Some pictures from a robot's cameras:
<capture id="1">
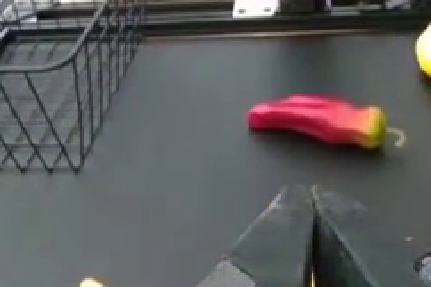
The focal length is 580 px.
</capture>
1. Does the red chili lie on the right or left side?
Right
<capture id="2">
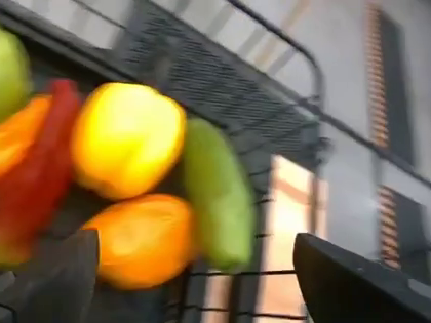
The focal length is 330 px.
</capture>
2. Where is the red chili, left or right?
Left
